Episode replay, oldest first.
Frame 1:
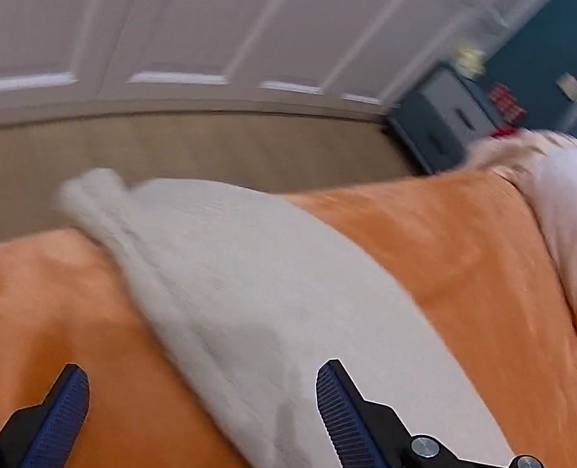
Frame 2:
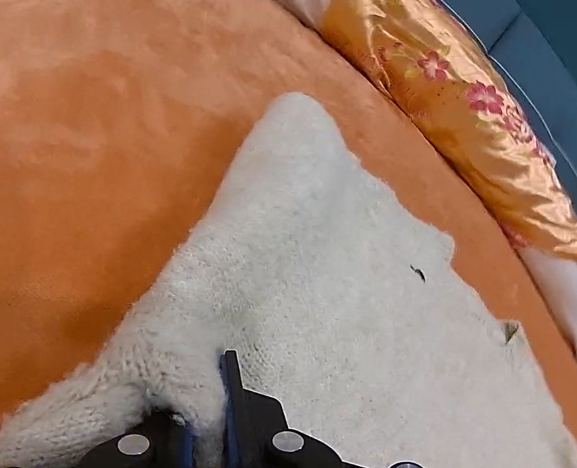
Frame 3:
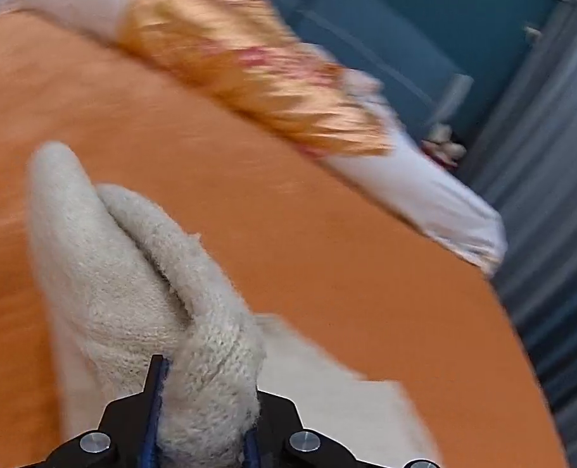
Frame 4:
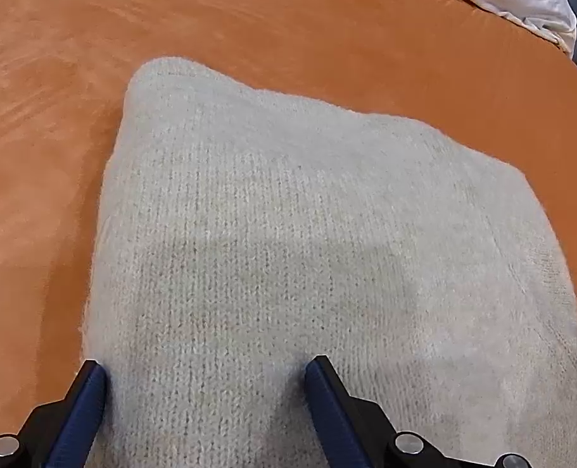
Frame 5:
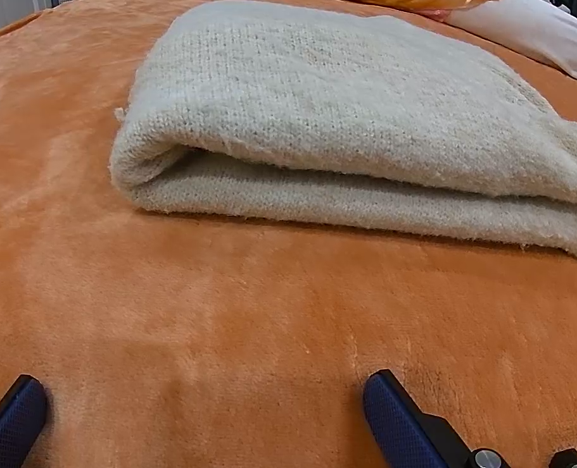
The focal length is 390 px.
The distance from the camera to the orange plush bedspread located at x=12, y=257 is 122 mm.
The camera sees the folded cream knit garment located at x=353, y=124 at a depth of 137 mm.
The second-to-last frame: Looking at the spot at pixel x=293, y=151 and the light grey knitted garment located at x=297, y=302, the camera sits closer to the light grey knitted garment located at x=297, y=302.
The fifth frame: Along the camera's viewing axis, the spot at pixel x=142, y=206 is 147 mm out.
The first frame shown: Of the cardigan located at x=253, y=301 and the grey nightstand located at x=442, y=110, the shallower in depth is the cardigan.
